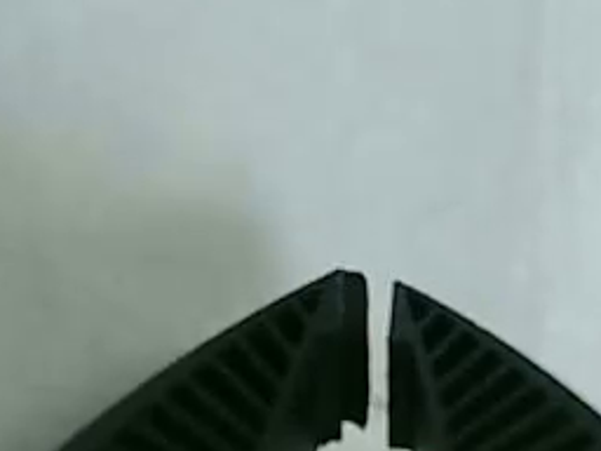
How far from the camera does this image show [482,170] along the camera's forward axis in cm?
14.7

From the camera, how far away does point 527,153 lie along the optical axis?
5.84 inches

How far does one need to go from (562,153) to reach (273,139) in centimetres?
4.2

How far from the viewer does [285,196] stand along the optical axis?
0.14 metres

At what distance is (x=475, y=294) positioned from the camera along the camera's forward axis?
146mm

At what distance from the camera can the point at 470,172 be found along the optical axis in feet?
0.48

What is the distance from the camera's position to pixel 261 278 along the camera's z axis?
0.14m

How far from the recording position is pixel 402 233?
0.14 metres

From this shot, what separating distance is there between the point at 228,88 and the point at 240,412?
0.05 m

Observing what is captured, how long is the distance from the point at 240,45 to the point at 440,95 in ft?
0.09

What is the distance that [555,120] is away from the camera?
14.9cm

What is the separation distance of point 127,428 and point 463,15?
0.07 meters

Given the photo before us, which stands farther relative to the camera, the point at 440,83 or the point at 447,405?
the point at 440,83

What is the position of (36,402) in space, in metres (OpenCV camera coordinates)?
(-0.032, 0.021, 0.135)

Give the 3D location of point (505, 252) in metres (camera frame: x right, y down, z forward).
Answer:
(0.029, 0.004, 0.147)

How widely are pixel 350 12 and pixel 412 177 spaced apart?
0.079 ft

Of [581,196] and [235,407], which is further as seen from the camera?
[581,196]

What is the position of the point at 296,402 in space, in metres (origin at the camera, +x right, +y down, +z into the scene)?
(0.000, 0.018, 0.112)

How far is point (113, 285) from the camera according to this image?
0.449ft

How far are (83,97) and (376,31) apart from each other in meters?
0.04
